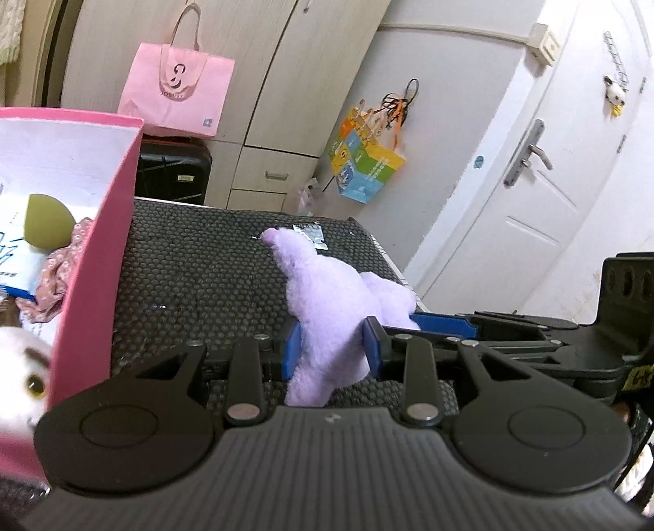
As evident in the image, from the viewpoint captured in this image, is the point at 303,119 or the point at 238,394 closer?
the point at 238,394

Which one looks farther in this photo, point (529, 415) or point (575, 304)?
point (575, 304)

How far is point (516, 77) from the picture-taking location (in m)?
0.55

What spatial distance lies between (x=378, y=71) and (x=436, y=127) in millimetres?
424

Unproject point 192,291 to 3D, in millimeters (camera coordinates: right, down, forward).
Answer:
(-121, 34, 247)

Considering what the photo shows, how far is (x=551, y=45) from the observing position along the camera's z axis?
0.46 m

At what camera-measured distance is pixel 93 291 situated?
0.384ft

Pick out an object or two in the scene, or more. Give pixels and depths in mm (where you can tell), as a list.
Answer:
- green sponge (44, 220)
- colourful bag (368, 168): 849 mm
- open pink box (94, 253): 115 mm
- white door (552, 163)
- purple plush toy (331, 302): 150 mm
- eye (36, 385)

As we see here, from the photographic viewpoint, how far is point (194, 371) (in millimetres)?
76

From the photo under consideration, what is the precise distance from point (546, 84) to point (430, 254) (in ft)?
1.99

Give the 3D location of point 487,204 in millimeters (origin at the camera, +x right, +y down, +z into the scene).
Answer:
(449, -139, 783)

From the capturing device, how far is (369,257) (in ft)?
1.35

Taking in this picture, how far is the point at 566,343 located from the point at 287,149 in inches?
45.70

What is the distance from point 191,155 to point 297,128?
47.1cm

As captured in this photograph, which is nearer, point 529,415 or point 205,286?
point 529,415

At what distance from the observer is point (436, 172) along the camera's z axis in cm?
76.2

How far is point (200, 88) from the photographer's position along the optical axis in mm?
737

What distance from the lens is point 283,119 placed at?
1056 mm
